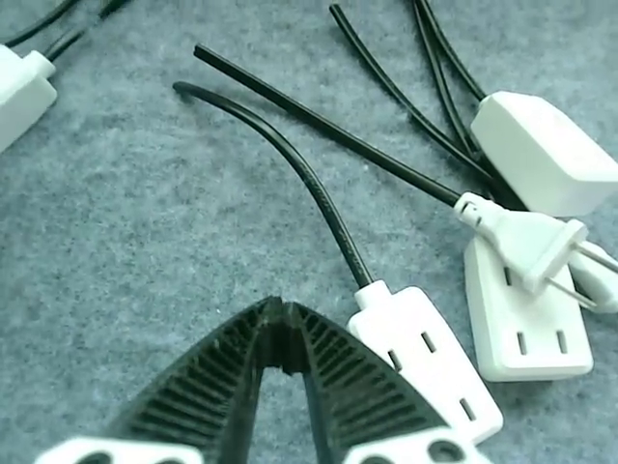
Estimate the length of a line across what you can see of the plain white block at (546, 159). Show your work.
Physical size ≈ 5.6 cm
Opposite edges: (483, 101), (596, 206)
Size in the image = √((596 − 483)² + (206 − 101)²) = 154 px
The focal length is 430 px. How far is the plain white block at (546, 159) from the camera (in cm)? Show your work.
Distance = focal length × physical size ÷ size in the image = 430 × 5.6 ÷ 154 = 15.6 cm
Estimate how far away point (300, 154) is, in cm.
18.4
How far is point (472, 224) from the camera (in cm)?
15.5
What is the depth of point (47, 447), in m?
0.147
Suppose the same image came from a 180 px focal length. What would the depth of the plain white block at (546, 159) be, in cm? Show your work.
Distance = focal length × physical size ÷ size in the image = 180 × 5.6 ÷ 154 = 6.5 cm
